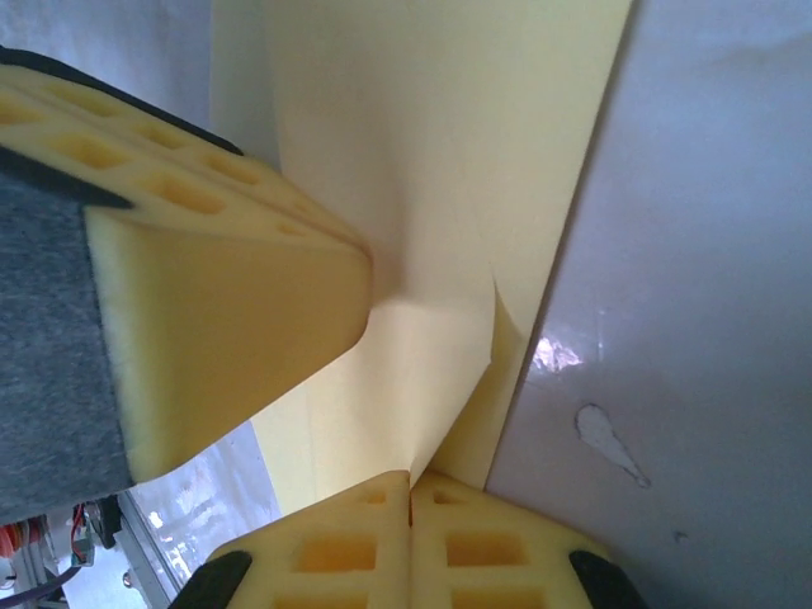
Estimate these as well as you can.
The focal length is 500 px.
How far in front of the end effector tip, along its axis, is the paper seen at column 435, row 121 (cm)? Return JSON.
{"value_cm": 1.0}

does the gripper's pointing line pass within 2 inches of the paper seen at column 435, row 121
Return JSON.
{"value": false}

